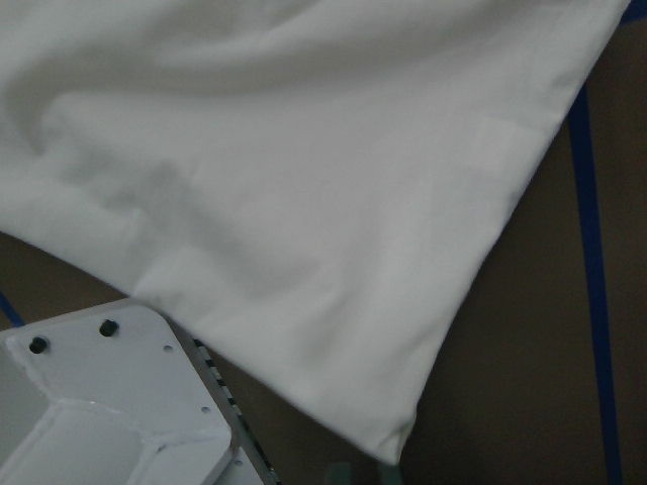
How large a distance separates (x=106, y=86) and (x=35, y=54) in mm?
41

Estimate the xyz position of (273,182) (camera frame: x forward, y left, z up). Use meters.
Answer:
(0.262, 0.029, 0.033)

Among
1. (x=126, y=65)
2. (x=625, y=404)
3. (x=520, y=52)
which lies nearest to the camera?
(x=520, y=52)

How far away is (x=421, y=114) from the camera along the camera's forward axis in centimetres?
24.3

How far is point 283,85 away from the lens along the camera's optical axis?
24.5 cm

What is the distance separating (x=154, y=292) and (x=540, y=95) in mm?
238

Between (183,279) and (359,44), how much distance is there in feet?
0.539

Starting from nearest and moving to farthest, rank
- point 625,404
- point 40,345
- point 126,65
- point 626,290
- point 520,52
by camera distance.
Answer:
1. point 520,52
2. point 126,65
3. point 626,290
4. point 625,404
5. point 40,345

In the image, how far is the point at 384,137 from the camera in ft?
0.820

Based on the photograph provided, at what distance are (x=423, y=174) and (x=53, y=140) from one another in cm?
21.7

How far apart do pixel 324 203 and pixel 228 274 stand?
7.0cm

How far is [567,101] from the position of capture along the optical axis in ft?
0.732

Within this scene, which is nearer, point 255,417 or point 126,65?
point 126,65

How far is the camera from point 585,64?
216 mm

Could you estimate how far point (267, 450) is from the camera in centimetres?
37.5

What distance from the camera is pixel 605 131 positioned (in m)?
0.237

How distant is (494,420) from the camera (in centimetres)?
33.0

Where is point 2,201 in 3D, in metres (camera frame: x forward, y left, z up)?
(0.289, 0.200, 0.024)

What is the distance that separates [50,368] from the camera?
1.204 feet

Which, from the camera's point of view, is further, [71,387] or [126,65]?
[71,387]

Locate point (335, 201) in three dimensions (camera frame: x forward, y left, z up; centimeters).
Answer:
(26.0, -0.6, 2.2)

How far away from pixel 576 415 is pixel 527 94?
0.733 feet

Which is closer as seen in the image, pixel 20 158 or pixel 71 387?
pixel 20 158
